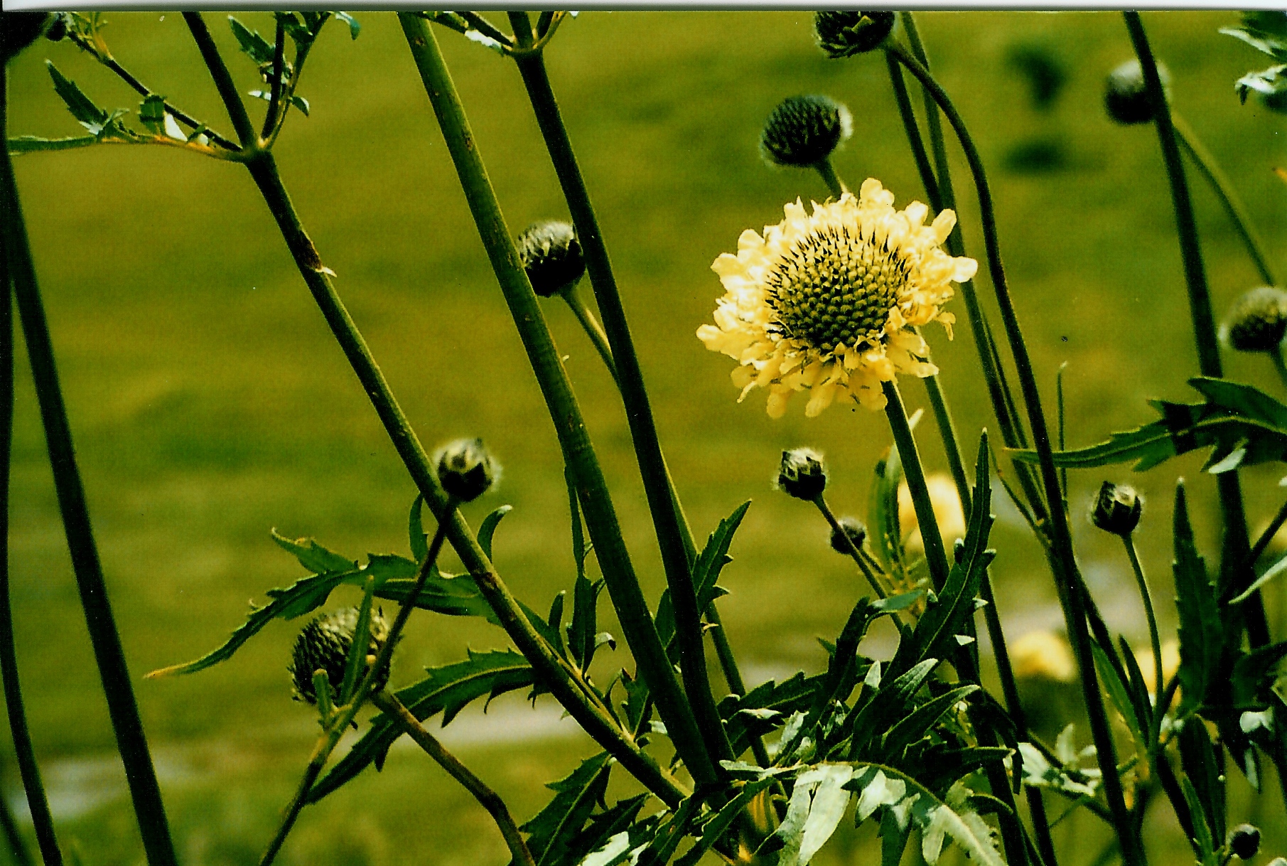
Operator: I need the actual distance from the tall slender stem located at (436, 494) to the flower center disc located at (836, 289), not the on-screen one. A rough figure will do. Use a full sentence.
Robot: The distance from the tall slender stem located at (436, 494) to the flower center disc located at (836, 289) is 10 centimetres.
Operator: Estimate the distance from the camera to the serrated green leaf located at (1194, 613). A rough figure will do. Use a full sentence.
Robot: The depth of the serrated green leaf located at (1194, 613) is 35 centimetres.
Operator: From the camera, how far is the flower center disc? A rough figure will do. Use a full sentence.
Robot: By my estimate, the flower center disc is 36 centimetres from the camera.
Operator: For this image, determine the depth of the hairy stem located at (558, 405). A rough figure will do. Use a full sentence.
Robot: By my estimate, the hairy stem located at (558, 405) is 33 centimetres from the camera.
